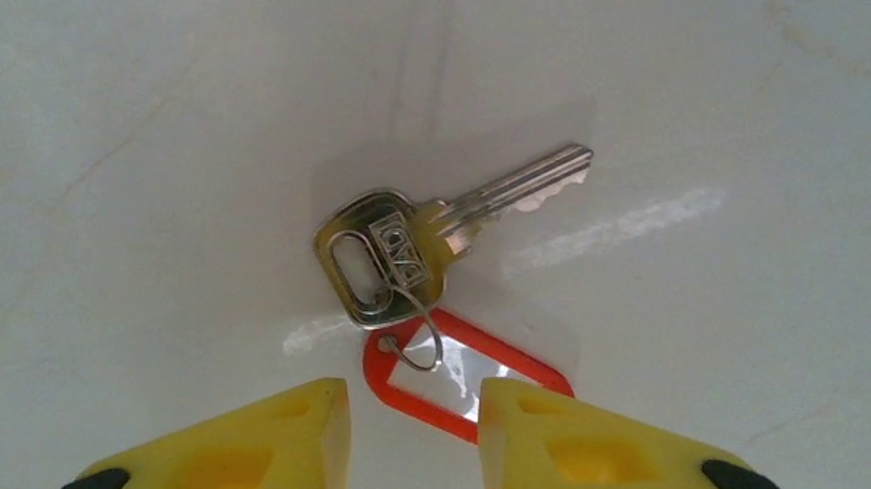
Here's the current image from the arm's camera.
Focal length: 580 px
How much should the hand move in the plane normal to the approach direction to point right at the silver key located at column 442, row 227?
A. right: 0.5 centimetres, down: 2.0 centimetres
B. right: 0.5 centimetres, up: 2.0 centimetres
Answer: B
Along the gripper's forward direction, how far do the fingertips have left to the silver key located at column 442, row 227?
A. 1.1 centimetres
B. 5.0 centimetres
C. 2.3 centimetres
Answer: C
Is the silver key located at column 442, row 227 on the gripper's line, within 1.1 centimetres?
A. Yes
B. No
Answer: B
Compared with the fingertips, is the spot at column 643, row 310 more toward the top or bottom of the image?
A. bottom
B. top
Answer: B
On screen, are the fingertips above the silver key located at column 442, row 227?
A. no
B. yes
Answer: A
